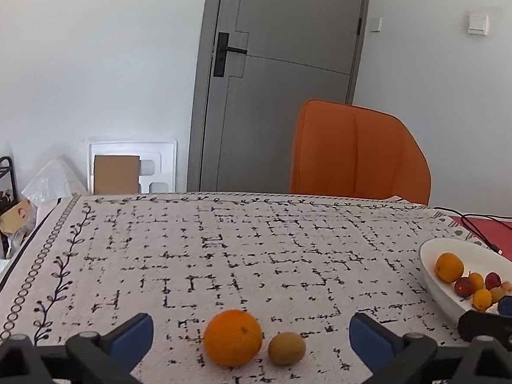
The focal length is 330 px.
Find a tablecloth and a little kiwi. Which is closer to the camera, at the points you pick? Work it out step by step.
Tablecloth: at (256, 245), depth ≈ 37.4 cm
Little kiwi: at (287, 348), depth ≈ 22.5 cm
Comparison: 22.5 < 37.4
Closer to the camera: little kiwi
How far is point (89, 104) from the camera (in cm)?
137.7
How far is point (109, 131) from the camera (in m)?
1.474
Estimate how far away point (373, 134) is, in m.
0.849
